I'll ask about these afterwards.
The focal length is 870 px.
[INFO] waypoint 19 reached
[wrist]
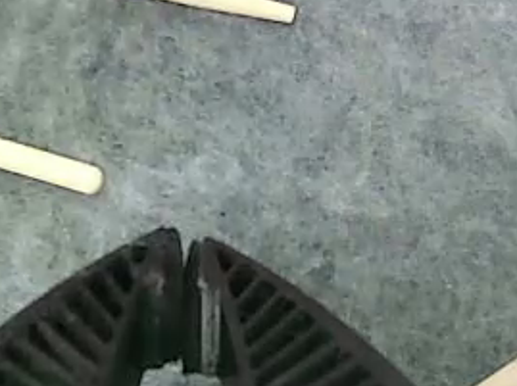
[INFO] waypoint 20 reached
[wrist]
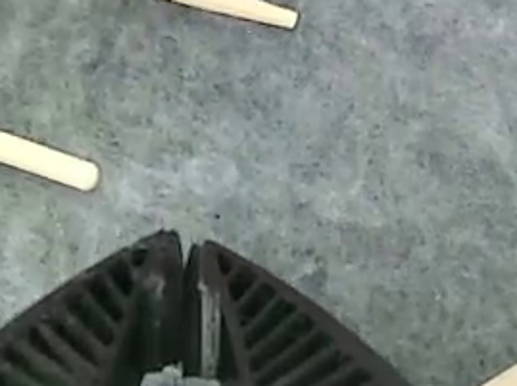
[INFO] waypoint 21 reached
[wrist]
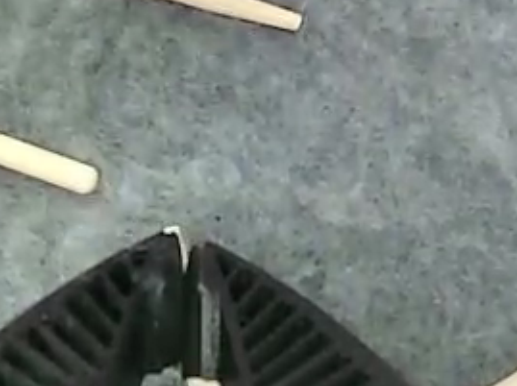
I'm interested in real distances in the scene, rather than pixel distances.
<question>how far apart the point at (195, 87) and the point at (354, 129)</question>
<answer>They're about 3.6 centimetres apart.</answer>
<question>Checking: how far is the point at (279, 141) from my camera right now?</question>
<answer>Approximately 18.5 centimetres.</answer>
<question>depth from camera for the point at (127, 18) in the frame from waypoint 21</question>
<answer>The point at (127, 18) in the frame from waypoint 21 sits about 18.4 centimetres away.</answer>
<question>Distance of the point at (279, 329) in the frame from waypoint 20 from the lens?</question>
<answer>Its depth is about 11.2 centimetres.</answer>
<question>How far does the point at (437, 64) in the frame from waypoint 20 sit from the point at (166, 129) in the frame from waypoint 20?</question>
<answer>Looks like 6.1 centimetres.</answer>
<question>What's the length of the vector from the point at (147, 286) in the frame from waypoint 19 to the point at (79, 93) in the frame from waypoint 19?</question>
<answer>Just about 6.8 centimetres.</answer>
